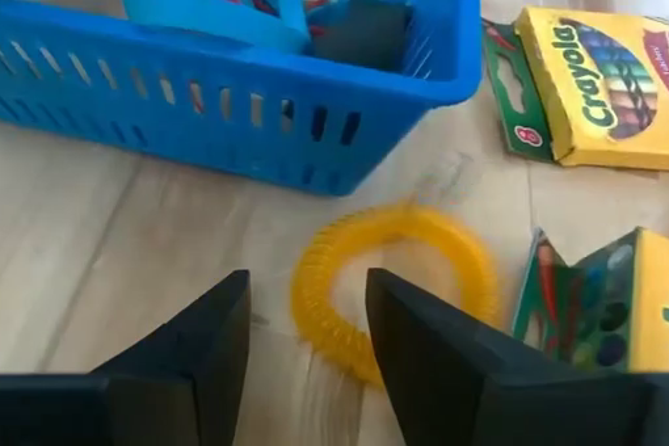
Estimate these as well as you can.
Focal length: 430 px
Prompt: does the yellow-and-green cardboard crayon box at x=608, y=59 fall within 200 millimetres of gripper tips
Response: Yes.

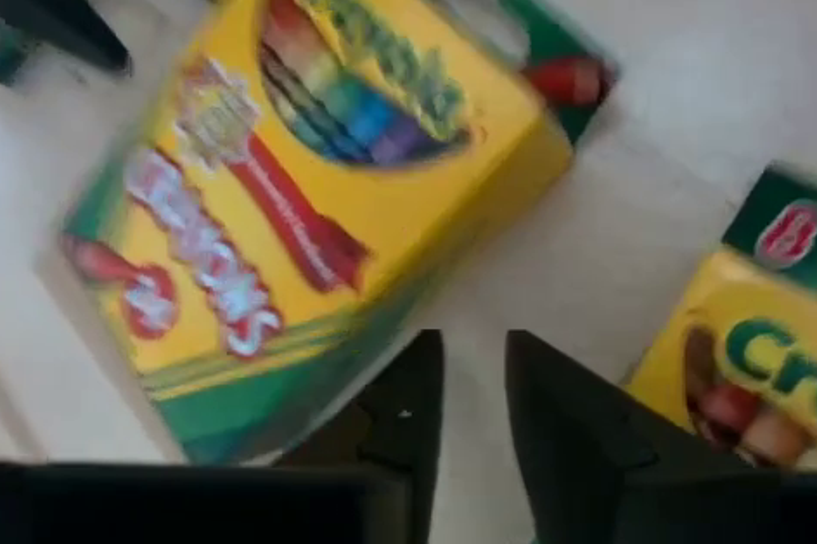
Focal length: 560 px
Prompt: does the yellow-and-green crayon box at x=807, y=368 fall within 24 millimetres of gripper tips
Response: No.

